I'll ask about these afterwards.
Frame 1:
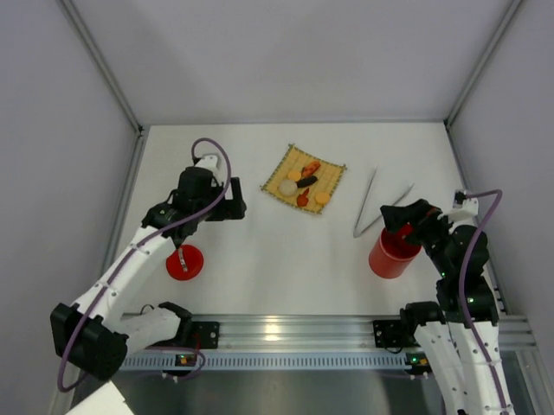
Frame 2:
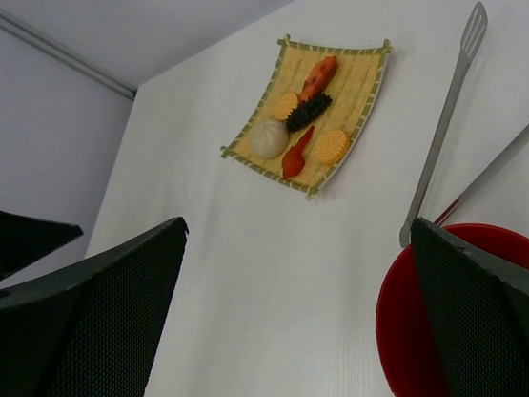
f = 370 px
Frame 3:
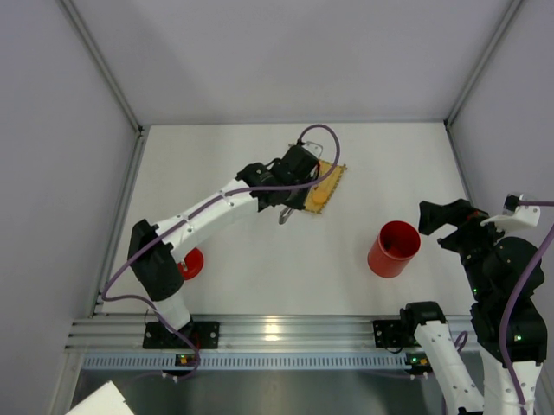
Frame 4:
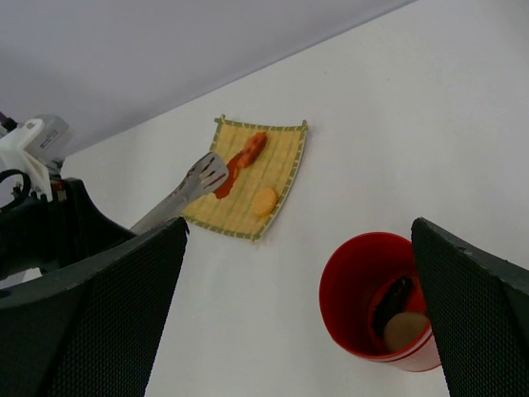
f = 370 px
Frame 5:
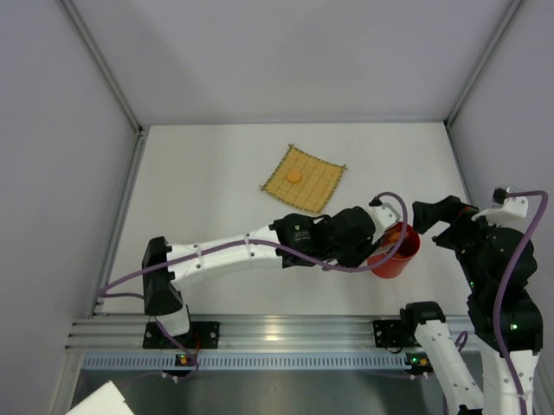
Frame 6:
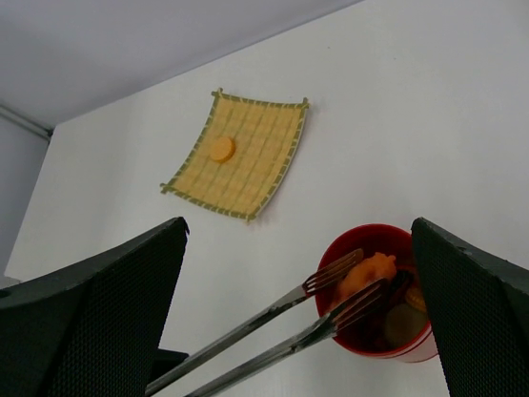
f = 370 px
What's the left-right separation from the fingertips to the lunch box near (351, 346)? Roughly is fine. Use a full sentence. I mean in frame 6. In the left-right direction, the lunch box near (351, 346) is displaced from the claw by 41 mm to the right.
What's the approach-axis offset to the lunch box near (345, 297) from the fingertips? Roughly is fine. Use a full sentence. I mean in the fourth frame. Only counting the approach direction, the lunch box near (345, 297) is forward of the fingertip plane by 66 mm.
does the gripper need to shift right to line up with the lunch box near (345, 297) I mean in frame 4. Yes.
